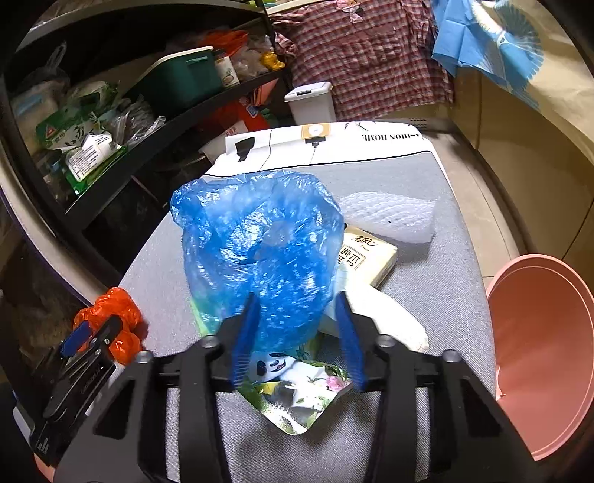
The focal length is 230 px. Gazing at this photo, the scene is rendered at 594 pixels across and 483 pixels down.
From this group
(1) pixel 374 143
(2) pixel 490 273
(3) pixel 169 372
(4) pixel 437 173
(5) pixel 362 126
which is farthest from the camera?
(2) pixel 490 273

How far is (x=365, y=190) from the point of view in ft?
0.904

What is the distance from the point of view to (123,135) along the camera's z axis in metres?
0.325

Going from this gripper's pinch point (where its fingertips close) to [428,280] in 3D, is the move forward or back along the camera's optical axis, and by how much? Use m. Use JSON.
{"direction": "forward", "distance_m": 0.037}

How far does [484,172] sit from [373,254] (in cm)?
92.7

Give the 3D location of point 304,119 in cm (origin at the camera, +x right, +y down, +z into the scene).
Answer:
(3.3, -55.2, 91.0)

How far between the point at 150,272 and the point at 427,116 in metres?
1.326

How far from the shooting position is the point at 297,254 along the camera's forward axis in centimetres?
11.9

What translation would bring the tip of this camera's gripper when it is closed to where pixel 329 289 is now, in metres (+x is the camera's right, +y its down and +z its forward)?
(0.016, -0.012, -0.012)

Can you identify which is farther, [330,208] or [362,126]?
[362,126]

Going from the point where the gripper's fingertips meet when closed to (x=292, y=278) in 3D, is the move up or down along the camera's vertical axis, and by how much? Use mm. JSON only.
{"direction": "up", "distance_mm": 19}

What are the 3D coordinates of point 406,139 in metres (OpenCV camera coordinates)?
(0.190, -0.180, 0.334)

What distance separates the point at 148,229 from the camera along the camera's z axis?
49.6cm

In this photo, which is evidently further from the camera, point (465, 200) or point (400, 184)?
point (465, 200)

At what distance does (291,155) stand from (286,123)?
782 millimetres

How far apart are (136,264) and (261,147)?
1.096 ft

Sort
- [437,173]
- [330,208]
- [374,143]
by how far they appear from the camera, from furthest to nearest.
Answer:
[374,143]
[437,173]
[330,208]

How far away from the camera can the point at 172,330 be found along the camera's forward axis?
207 mm

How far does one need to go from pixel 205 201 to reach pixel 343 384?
5.73 inches

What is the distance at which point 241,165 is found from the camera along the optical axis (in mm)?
440

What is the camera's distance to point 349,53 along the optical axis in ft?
2.535

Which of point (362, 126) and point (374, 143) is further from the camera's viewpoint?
point (362, 126)

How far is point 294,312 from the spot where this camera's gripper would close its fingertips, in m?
0.019

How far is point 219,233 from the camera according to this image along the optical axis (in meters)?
0.136

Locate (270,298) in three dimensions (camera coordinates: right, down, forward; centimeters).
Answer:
(-1.3, 2.8, 11.2)

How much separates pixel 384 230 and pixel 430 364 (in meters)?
0.134

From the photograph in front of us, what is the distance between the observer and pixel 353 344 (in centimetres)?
7.9
